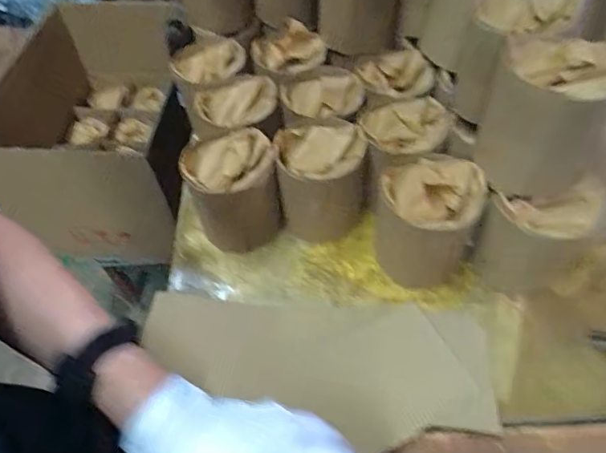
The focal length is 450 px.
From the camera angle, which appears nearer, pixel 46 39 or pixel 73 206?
pixel 73 206

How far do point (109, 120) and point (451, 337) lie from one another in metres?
1.060

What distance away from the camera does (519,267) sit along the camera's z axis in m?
0.535

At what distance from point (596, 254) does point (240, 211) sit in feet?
1.403

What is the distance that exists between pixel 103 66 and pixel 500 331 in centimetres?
126.3

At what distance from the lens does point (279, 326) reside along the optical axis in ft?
1.633

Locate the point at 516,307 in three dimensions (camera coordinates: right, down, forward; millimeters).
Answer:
(241, 92, 506)

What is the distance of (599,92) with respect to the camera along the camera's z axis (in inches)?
14.88

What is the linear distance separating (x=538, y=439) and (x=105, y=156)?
34.99 inches

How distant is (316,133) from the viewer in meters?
0.567

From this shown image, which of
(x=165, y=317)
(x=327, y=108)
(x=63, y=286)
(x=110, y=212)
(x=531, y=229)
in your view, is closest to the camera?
(x=63, y=286)

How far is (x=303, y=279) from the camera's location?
0.544 meters

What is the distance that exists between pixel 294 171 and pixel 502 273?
27.4 centimetres

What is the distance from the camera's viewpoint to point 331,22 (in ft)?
2.571

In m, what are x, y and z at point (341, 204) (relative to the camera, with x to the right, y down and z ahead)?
(0.046, -0.027, 0.544)

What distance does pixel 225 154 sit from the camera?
21.44 inches

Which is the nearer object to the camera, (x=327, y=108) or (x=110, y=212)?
(x=327, y=108)

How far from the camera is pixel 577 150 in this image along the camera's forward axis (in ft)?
1.413

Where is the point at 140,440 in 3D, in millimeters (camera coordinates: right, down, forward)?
(-113, 149, 310)

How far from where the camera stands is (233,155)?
0.541 m

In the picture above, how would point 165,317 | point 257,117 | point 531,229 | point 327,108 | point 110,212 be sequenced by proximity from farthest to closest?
point 110,212 → point 327,108 → point 257,117 → point 165,317 → point 531,229

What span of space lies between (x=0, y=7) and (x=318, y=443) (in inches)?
97.36

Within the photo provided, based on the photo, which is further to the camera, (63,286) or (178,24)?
(178,24)
